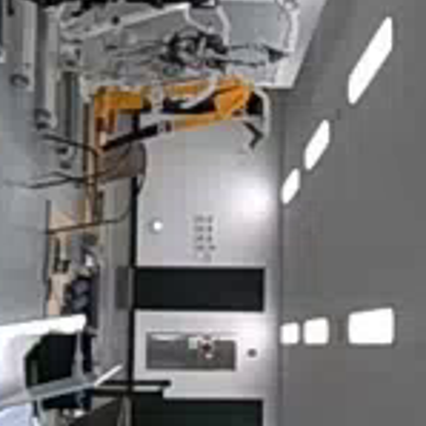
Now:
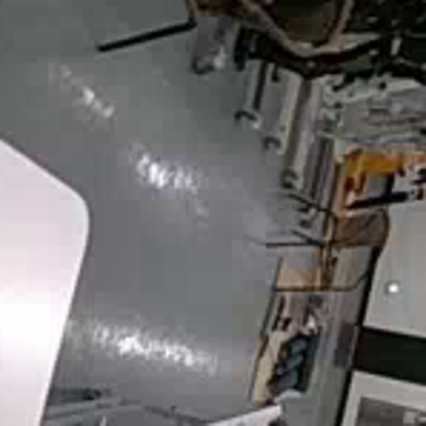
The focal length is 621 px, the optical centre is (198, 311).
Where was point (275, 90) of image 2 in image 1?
[13, 22]
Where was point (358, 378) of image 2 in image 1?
[141, 316]
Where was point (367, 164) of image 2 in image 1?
[113, 103]
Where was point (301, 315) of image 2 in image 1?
[78, 255]
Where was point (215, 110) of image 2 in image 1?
out of view
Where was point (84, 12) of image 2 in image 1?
out of view
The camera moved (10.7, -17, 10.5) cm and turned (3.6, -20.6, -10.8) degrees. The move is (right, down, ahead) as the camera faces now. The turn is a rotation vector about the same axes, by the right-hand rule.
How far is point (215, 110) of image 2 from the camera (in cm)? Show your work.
Match in image 1: out of view, so can't triangulate
Estimated depth ~ 305.9 cm
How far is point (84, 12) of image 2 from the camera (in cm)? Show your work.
Match in image 1: out of view, so can't triangulate
Estimated depth ~ 196.0 cm
